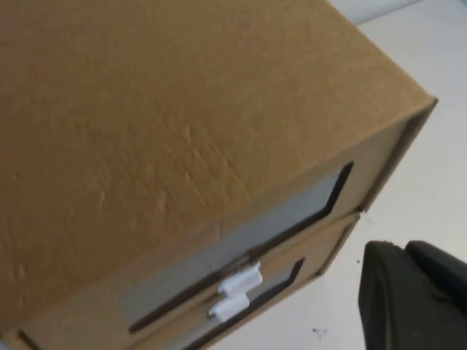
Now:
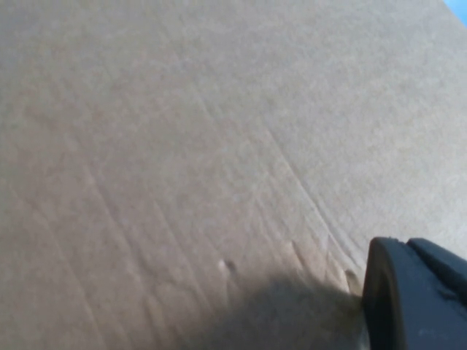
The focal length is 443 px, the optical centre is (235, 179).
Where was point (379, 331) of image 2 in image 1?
on the gripper
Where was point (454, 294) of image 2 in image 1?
on the gripper
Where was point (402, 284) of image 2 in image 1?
on the gripper
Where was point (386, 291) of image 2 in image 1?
on the gripper
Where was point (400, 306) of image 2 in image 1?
on the gripper
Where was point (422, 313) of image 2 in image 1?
on the gripper
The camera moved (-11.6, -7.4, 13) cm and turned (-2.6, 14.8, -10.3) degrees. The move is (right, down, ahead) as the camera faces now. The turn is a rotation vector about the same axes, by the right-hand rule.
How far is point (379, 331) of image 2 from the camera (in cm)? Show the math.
Match in image 1: it moves with the camera, so can't triangulate
Depth ≈ 10.3 cm
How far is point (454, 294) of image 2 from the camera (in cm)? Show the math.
Match in image 1: it moves with the camera, so can't triangulate
Depth ≈ 8.8 cm
